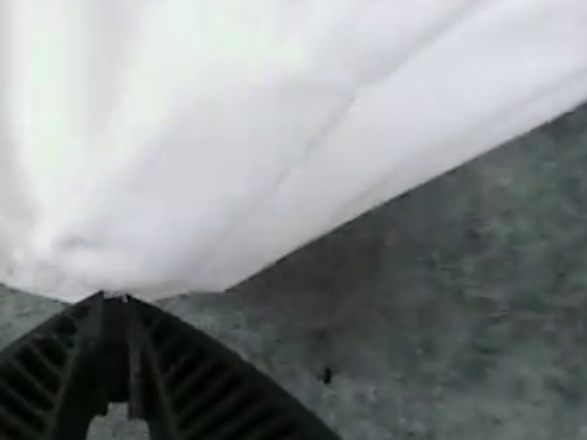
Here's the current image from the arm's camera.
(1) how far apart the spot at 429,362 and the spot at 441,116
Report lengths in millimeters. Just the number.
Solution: 52
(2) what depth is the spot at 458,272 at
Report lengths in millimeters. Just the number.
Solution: 140
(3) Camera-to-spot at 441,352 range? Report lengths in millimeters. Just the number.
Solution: 149
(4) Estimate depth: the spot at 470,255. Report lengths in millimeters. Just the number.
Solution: 138
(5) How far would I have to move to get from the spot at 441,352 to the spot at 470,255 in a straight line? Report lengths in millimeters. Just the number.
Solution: 22
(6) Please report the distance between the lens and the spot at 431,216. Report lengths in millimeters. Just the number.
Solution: 134
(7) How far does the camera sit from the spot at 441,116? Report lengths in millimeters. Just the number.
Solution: 120
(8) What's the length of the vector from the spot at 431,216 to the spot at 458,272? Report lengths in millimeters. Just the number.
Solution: 13
